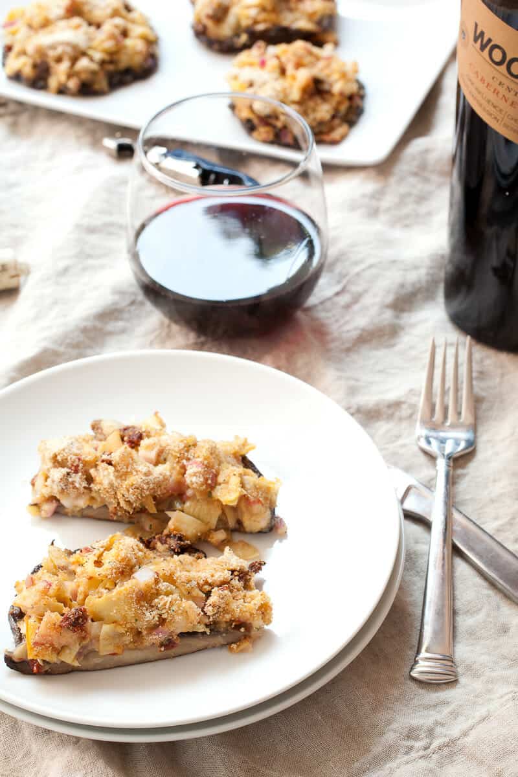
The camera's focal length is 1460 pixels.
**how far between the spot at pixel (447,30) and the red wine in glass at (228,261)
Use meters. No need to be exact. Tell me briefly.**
Around 0.34 meters.

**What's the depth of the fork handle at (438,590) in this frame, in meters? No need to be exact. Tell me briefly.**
Estimated at 0.63 meters.

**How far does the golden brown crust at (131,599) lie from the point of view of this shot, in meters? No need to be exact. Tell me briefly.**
About 0.57 meters from the camera.

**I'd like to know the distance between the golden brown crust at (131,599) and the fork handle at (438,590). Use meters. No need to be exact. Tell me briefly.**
0.14 meters or so.

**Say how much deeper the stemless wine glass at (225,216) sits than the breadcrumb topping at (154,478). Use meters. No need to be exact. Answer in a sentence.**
The gap is 0.12 meters.

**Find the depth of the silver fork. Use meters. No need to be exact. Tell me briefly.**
0.65 meters or so.

